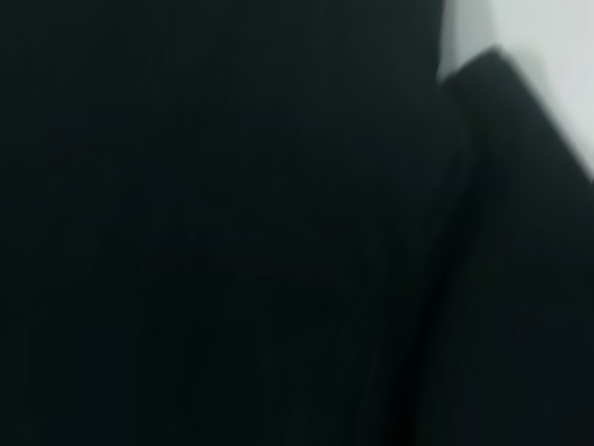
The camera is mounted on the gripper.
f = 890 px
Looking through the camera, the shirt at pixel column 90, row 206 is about 32.4cm away.
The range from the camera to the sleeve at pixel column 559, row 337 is 22.9cm.
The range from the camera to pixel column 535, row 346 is 23.1cm.
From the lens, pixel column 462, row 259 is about 24.9cm away.
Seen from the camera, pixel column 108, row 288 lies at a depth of 30.3cm.
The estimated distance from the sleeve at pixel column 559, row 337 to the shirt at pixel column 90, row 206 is 17.4cm.
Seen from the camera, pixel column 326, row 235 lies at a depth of 27.2cm.
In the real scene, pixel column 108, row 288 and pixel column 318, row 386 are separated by 9.0cm, point to point.
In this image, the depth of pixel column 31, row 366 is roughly 30.5cm.
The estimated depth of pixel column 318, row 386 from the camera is 25.2cm.
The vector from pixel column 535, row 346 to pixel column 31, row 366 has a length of 17.0cm.
